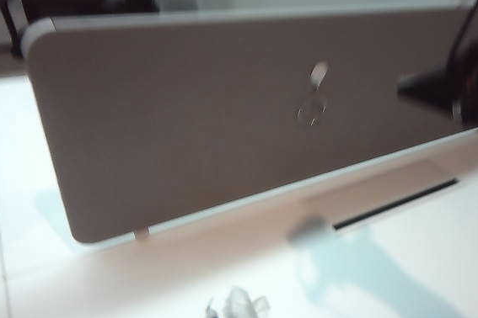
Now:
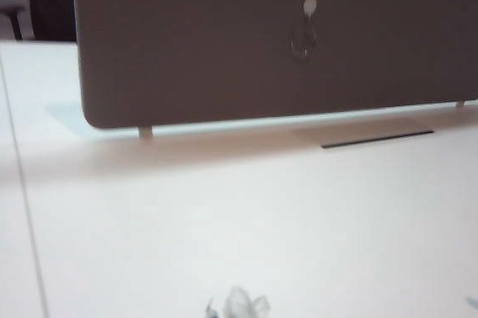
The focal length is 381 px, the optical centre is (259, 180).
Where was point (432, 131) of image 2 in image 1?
[455, 180]
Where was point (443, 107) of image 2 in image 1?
[469, 133]
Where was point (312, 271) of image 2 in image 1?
out of view
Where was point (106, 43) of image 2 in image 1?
[88, 168]
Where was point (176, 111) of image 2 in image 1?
[173, 207]
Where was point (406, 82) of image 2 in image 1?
[428, 120]
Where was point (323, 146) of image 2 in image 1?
[335, 227]
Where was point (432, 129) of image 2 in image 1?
[456, 175]
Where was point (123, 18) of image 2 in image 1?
[104, 140]
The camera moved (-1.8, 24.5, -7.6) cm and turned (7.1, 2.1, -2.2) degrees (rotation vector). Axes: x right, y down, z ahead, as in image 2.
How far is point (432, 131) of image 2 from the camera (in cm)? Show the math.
Match in image 1: (455, 180)
Lens distortion: small
Corrected for the turn = (455, 180) rotated by (-7.1, -2.1, 2.2) degrees = (438, 234)
Shift in y = 234 − 131 = 103 px
Pixels from centre = 234 − 180 = 54 px
Depth = (focal length × move down − pixels from centre × move ahead) / shift = (381 × 24.5 − 54 × (-7.6)) / 103 = (9334.5 − (-410.4)) / 103 = 9744.9 / 103 = 94.6 cm
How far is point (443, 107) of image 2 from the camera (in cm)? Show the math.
Match in image 1: (469, 133)
Lens distortion: small
Corrected for the turn = (469, 133) rotated by (-7.1, -2.1, 2.2) degrees = (451, 188)
Shift in y = 188 − 107 = 81 px
Pixels from centre = 188 − 180 = 8 px
Depth = (focal length × move down − pixels from centre × move ahead) / shift = (381 × 24.5 − 8 × (-7.6)) / 81 = (9334.5 − (-60.8)) / 81 = 9395.3 / 81 = 116.0 cm
